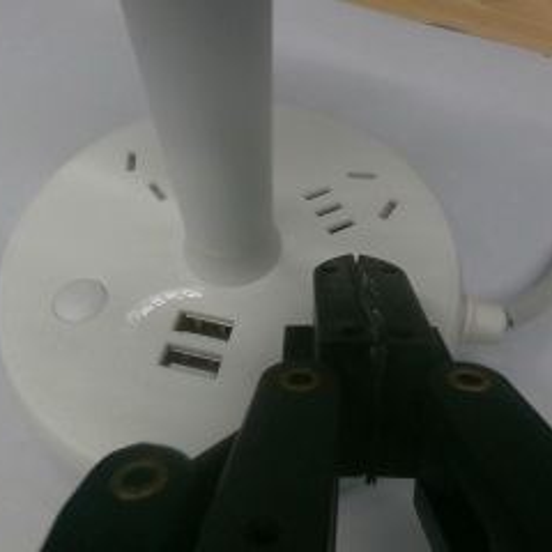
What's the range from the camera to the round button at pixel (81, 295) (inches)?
4.7
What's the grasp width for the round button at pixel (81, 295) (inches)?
0.5
